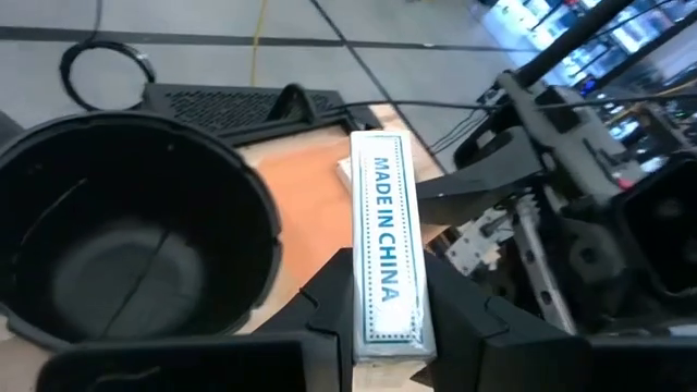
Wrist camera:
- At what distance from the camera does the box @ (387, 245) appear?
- 93 mm.
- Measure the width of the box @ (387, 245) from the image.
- Maybe 17 mm.
